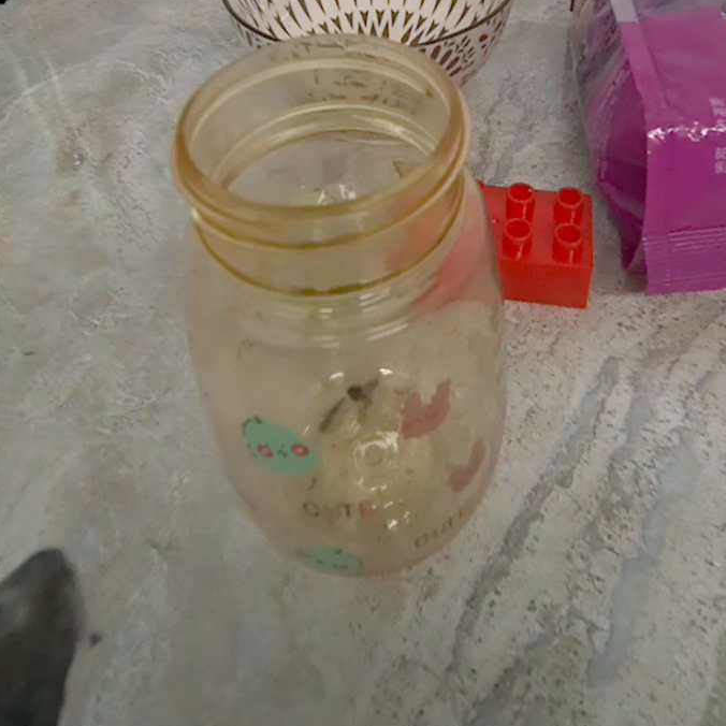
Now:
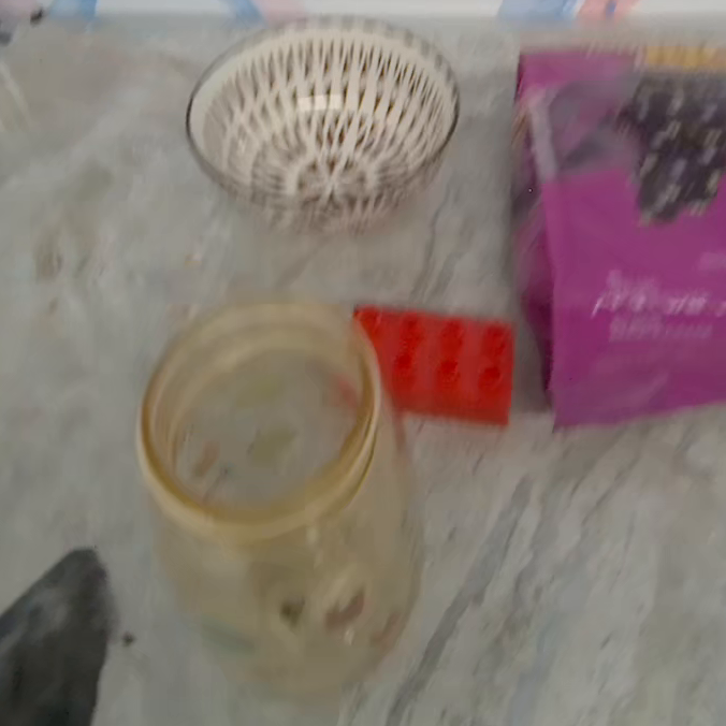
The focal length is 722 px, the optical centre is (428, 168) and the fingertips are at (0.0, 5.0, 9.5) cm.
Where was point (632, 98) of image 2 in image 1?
out of view
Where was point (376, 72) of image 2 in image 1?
out of view
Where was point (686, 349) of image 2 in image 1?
out of view
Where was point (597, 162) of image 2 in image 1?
[684, 3]
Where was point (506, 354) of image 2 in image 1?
[584, 220]
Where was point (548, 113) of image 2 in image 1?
out of view
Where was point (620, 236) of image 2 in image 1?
[719, 66]
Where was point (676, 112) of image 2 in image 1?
out of view
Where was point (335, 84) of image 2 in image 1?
out of view
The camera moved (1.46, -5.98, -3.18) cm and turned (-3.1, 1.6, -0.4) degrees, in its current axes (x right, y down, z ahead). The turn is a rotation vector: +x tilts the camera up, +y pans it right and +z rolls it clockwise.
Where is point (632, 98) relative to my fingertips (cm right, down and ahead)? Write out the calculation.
Match in image 1: out of view, so can't triangulate
Depth ≈ 27.7 cm
Right of the camera ≈ 7.8 cm
Down from the camera ≈ -2.5 cm
From the fingertips = (right, down, depth) - fingertips = (7.8, -2.5, 27.7) - (0.0, 5.0, 9.5) = (7.8, -7.5, 18.2) cm
Between the fingers? no
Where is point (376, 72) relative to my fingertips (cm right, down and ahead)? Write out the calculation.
Match in image 1: out of view, so can't triangulate
Depth ≈ 34.2 cm
Right of the camera ≈ -2.5 cm
Down from the camera ≈ -4.3 cm
From the fingertips = (right, down, depth) - fingertips = (-2.5, -4.3, 34.2) - (0.0, 5.0, 9.5) = (-2.5, -9.3, 24.7) cm
Between the fingers? no
